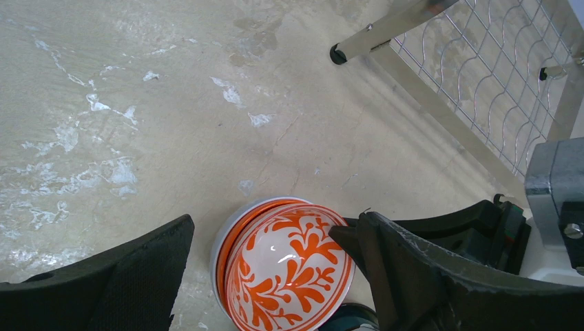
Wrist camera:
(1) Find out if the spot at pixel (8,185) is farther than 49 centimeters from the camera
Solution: No
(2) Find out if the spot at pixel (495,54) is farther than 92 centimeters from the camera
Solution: No
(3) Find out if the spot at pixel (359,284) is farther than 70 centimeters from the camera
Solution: No
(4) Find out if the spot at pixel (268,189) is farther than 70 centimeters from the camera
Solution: No
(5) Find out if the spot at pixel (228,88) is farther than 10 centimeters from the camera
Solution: Yes
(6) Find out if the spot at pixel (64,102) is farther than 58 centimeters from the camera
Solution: No
